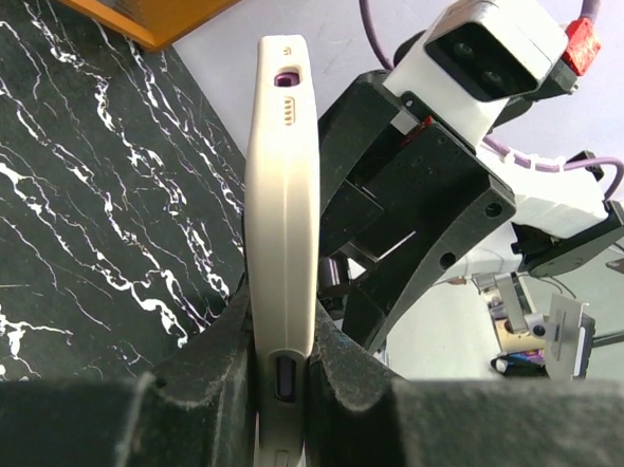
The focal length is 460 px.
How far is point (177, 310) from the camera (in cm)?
48.2
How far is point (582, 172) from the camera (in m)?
0.44
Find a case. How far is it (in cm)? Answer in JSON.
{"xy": [281, 183], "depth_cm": 7.7}
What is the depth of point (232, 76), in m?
0.73
